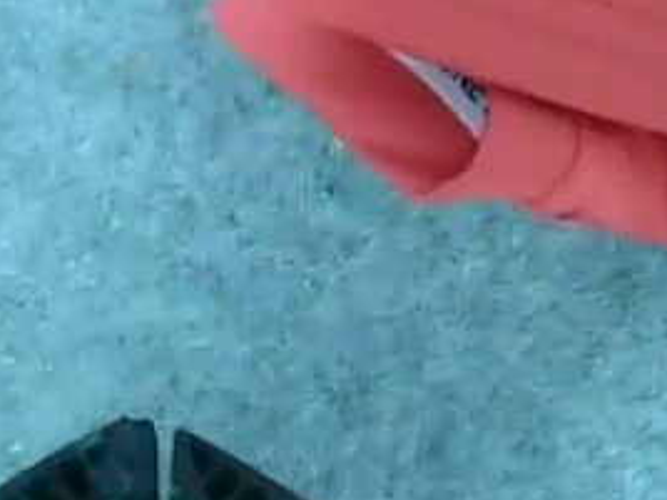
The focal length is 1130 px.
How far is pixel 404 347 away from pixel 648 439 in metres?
0.056

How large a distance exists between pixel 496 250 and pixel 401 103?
59mm

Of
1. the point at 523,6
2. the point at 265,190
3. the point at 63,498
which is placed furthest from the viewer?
the point at 265,190

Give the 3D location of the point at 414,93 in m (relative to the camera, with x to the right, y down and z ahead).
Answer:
(0.012, -0.024, 0.177)

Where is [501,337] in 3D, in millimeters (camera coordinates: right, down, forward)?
(34, 18, 234)

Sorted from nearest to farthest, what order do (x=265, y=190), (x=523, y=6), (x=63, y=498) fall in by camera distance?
(x=63, y=498) < (x=523, y=6) < (x=265, y=190)

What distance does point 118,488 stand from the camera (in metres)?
0.117

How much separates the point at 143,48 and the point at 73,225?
0.038m

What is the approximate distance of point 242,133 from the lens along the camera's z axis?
0.700ft

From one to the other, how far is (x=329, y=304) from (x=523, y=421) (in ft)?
0.162

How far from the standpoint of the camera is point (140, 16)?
204 mm

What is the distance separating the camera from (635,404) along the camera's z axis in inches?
9.55

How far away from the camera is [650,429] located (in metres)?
0.245

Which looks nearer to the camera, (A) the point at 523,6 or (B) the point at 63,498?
(B) the point at 63,498

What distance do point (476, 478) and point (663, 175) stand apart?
96 mm

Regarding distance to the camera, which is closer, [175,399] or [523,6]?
[523,6]

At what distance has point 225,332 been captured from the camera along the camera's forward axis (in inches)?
9.00

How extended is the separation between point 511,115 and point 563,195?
1.5 cm

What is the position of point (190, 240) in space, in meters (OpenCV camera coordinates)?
(-0.028, -0.002, 0.221)

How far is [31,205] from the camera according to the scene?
215mm

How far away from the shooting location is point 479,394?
23.9cm

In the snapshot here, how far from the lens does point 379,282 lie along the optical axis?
227mm

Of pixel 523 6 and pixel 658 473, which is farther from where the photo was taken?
pixel 658 473
